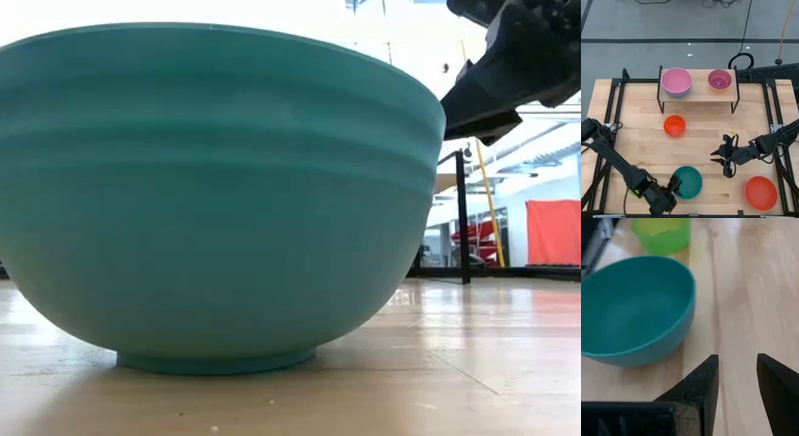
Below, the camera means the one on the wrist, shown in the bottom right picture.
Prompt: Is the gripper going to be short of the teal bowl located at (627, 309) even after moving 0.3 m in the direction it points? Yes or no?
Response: no

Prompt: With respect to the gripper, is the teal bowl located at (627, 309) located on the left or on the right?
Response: Left, judging by the image.

